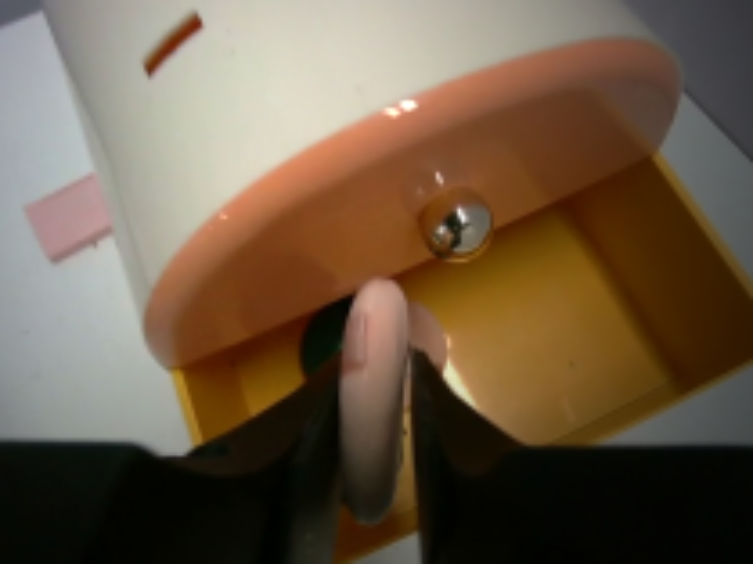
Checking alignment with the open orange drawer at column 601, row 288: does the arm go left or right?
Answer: Right
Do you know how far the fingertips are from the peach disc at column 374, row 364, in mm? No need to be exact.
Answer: 43 millimetres
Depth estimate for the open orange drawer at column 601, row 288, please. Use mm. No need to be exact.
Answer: 266 millimetres
